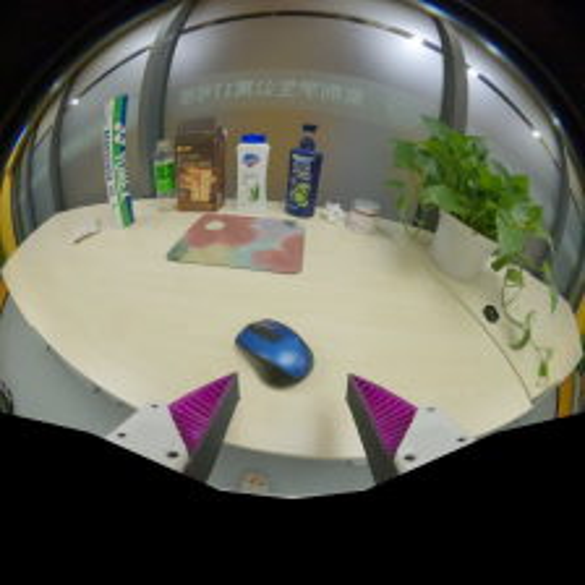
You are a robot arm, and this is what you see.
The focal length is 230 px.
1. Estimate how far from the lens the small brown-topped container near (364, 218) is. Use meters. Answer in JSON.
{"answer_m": 0.495}
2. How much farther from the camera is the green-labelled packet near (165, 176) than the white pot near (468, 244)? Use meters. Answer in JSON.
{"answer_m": 0.108}
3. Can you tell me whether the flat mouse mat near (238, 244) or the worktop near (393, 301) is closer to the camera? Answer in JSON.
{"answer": "worktop"}
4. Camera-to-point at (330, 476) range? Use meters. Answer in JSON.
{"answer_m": 0.696}
